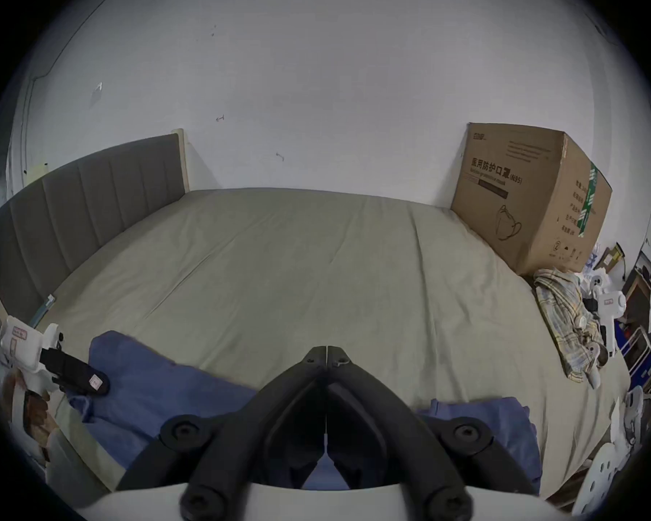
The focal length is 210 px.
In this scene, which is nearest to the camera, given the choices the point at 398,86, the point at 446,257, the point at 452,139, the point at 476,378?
the point at 476,378

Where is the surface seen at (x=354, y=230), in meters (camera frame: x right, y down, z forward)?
(0.088, -0.091, 0.611)

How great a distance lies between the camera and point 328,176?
956 millimetres

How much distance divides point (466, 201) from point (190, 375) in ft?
3.76

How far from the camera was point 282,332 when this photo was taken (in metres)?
0.30

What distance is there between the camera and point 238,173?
0.97 meters

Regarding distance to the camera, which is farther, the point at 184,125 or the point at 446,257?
the point at 184,125

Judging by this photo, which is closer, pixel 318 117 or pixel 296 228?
pixel 296 228

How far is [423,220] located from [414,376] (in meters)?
0.65

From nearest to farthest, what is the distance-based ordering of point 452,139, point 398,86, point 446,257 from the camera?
point 446,257 < point 398,86 < point 452,139

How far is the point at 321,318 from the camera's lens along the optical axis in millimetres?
324

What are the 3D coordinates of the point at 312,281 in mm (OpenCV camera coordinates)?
(-26, 41, 401)

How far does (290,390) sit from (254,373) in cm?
21.2

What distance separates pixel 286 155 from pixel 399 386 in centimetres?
100.8

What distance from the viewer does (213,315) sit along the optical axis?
306mm

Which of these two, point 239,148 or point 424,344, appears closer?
point 424,344

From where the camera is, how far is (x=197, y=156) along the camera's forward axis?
0.92 m

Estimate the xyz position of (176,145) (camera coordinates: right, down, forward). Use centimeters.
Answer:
(-80.6, -62.1, 81.2)

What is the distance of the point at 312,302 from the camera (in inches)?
13.89

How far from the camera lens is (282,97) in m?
0.75

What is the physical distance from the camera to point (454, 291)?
1.299 feet

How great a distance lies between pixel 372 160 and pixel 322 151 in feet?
0.80

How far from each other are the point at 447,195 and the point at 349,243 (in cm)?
78.0
